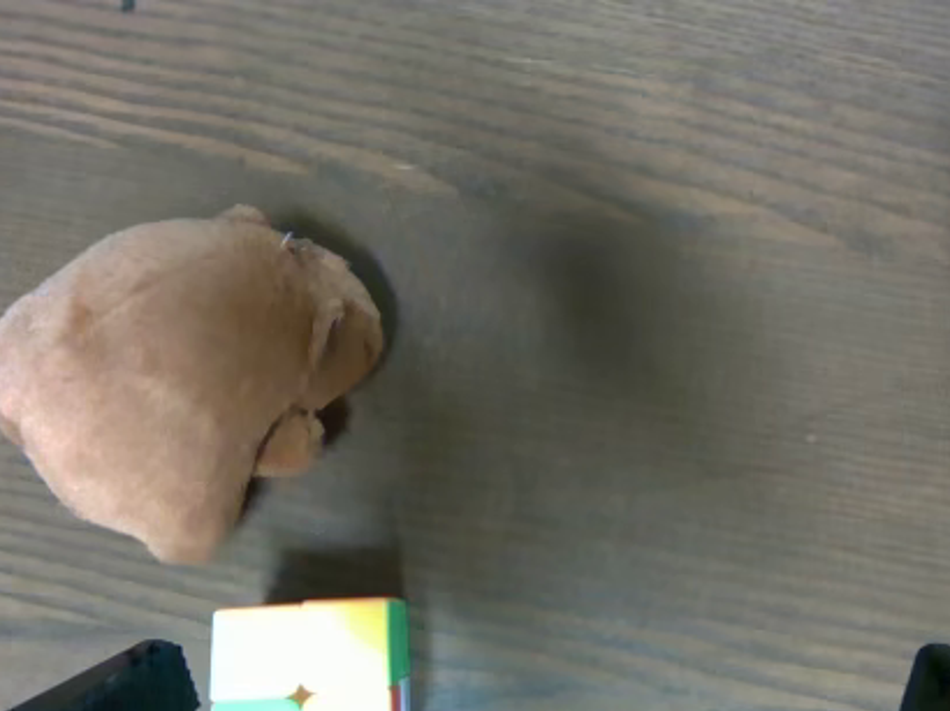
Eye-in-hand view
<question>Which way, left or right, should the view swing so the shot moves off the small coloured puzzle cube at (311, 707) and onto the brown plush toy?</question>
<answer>Left</answer>
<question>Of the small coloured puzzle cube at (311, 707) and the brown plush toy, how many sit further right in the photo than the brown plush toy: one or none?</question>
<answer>One</answer>
